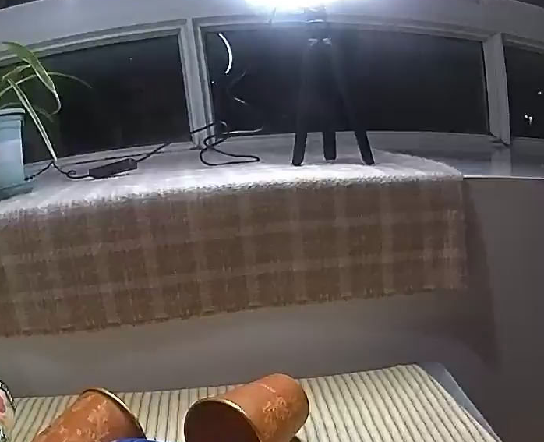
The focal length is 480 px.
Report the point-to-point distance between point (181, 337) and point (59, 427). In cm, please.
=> Straight line: 20.0 centimeters.
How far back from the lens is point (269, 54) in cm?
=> 122.0 centimeters or so.
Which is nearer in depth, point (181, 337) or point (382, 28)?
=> Point (181, 337), I think.
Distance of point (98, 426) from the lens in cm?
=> 29.3 centimeters or so.
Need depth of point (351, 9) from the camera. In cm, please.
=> Point (351, 9) sits about 121.2 centimeters away.
